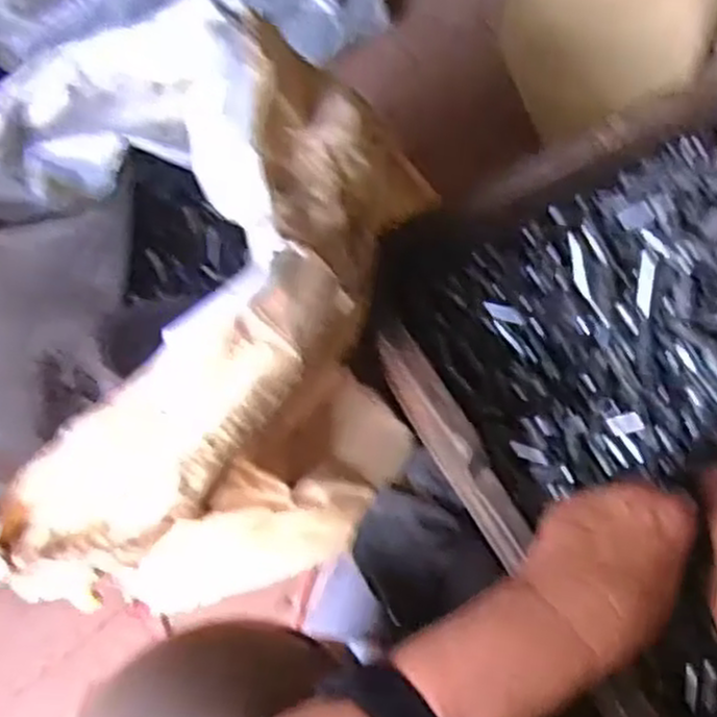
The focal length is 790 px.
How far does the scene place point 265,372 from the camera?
15.16 inches

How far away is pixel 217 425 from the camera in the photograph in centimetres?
38.6

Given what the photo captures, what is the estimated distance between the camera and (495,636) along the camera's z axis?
1.092 feet

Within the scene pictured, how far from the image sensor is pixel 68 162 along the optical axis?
0.659 m

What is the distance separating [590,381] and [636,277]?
0.080 m

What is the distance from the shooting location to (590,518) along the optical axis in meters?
0.379

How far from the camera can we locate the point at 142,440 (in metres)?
0.394

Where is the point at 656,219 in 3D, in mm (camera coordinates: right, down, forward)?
(204, -94, 517)

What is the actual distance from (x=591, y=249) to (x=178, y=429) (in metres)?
0.294

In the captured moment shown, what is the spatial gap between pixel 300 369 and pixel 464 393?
0.127 meters

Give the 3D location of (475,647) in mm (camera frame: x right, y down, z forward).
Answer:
(52, 125, 332)

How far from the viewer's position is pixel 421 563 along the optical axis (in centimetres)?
49.8

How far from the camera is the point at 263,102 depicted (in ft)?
1.497

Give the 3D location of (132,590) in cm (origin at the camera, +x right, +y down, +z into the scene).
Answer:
(-22.3, 24.5, 88.4)

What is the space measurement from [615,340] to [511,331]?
72 mm

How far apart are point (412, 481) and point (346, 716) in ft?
0.727

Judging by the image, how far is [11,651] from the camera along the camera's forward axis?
880 mm
